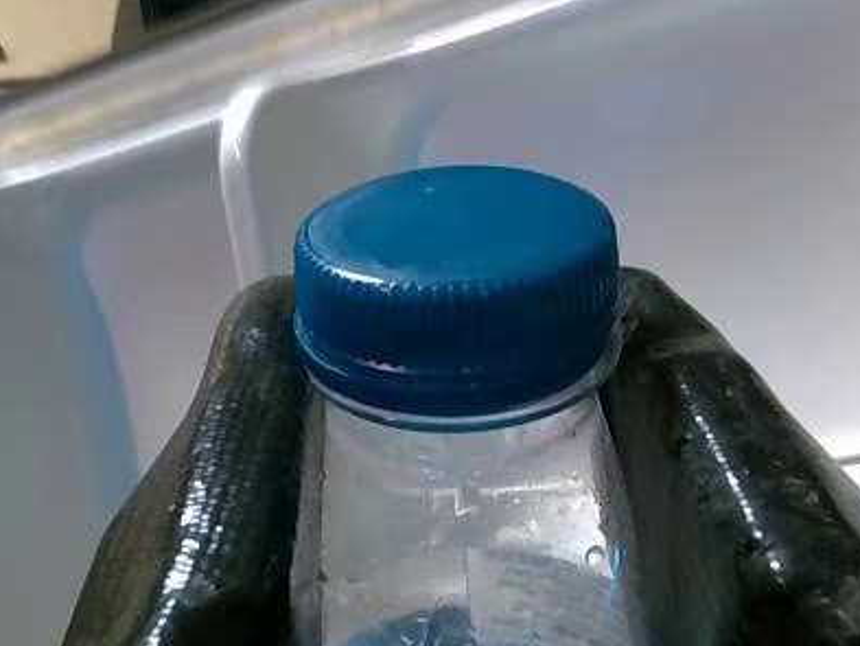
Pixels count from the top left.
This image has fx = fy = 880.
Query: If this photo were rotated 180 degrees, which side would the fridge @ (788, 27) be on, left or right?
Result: left
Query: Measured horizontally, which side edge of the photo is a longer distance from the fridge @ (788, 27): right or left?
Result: left
